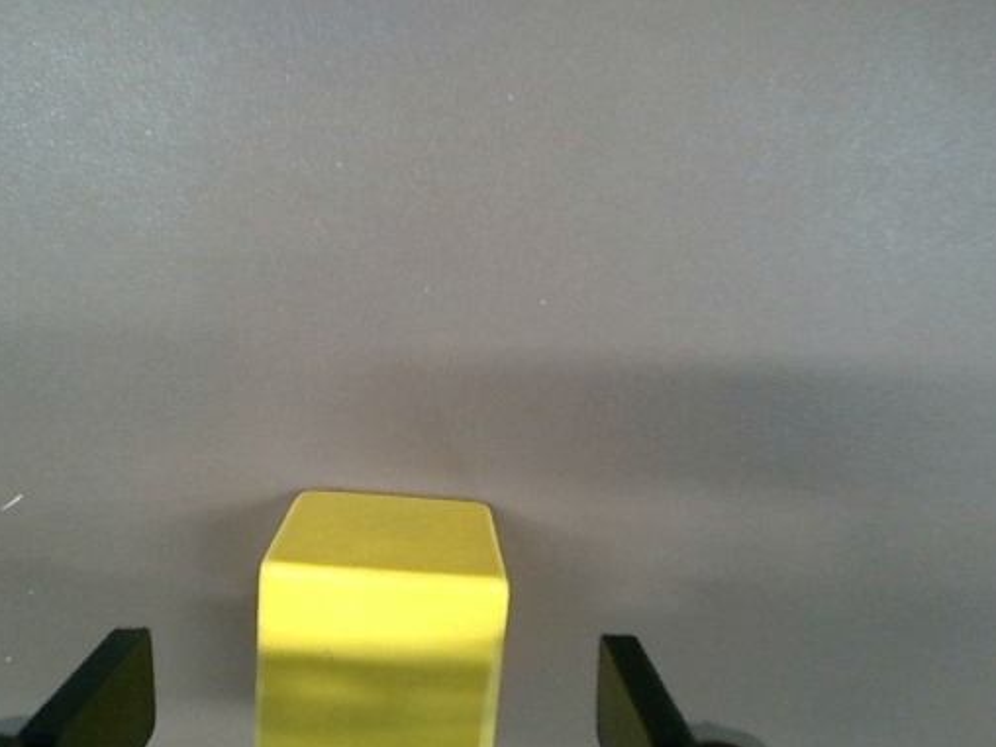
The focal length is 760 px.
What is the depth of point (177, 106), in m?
0.180
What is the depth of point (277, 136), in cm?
18.2
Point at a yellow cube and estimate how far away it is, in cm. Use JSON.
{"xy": [385, 591], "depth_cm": 15.3}
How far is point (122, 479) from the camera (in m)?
0.195
